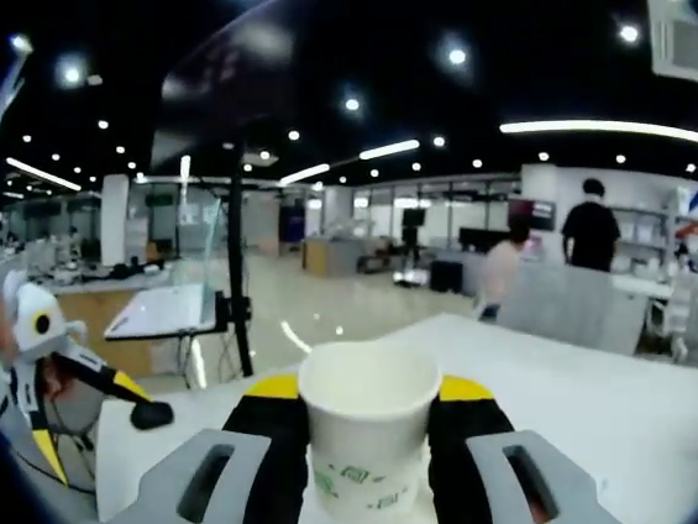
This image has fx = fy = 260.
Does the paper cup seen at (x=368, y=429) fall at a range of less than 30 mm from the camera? No.
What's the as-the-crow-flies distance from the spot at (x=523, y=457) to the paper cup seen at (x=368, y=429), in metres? 0.049 m.
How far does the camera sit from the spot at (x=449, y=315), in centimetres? 100.7 cm.
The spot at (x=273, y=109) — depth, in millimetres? 365 mm.
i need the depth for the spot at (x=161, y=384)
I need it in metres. 1.393 m.
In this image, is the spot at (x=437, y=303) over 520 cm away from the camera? No.
